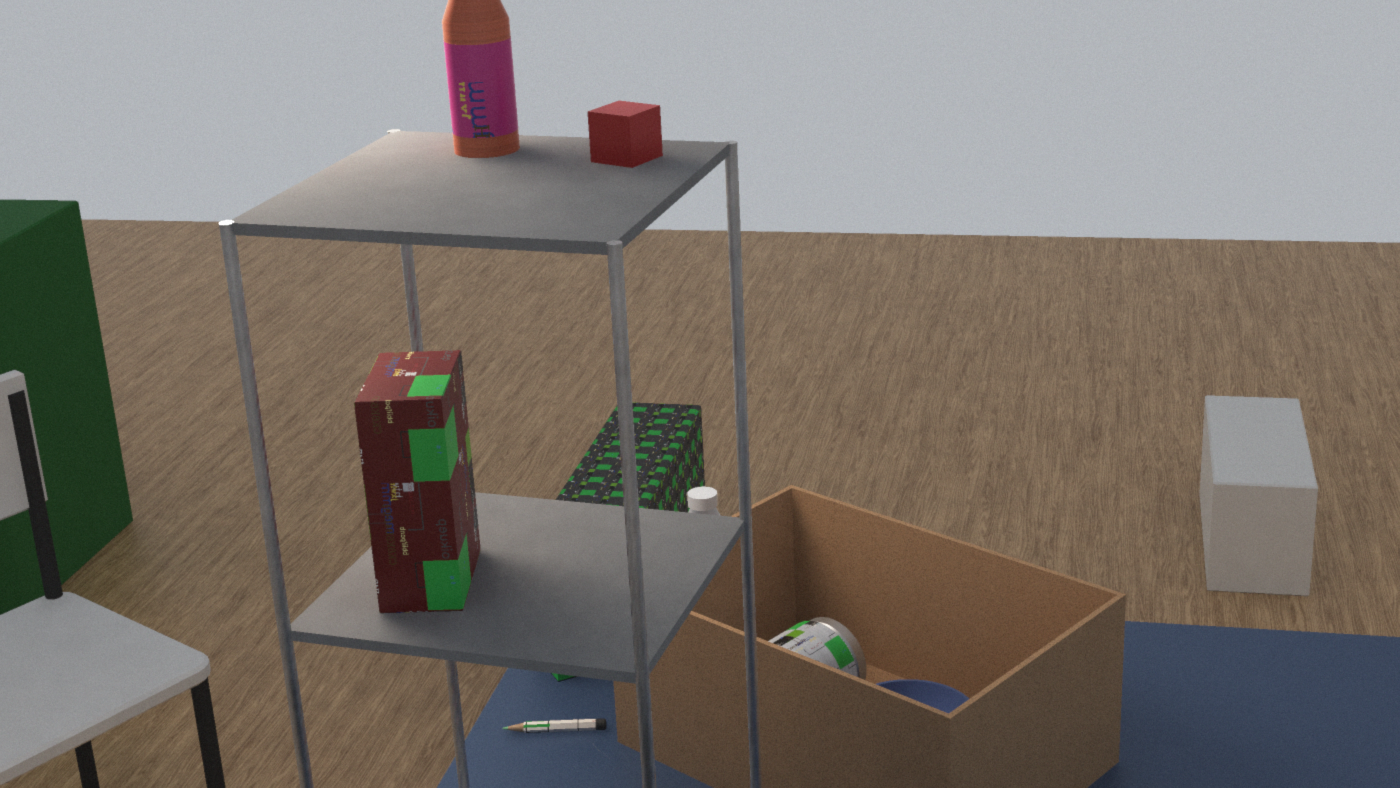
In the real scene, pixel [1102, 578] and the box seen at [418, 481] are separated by 9.4 feet, point to point.
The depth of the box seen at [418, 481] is 4.4 feet.
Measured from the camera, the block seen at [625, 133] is 4.3 feet away.
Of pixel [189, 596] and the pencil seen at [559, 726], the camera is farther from pixel [189, 596].
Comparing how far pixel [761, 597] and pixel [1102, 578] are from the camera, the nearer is pixel [761, 597].
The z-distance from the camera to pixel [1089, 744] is 5.4 feet.
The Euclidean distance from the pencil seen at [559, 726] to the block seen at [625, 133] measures 2.3 feet.
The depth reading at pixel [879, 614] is 6.1 feet.
